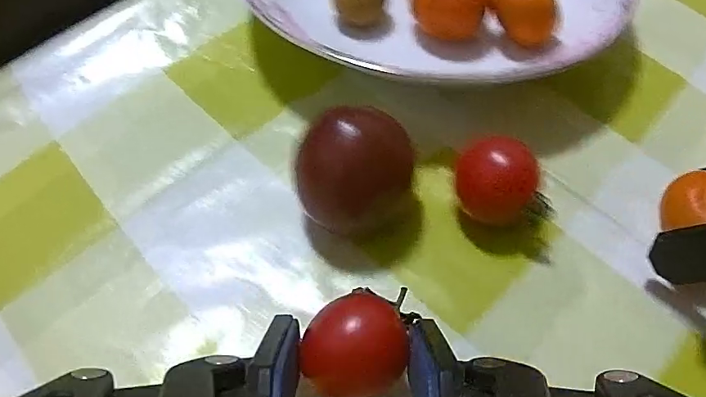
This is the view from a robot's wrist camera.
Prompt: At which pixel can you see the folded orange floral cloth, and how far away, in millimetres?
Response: Not in this picture.

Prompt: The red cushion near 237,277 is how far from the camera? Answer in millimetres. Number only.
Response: Not in frame.

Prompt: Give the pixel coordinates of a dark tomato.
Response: 354,168

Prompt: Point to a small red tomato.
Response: 354,345

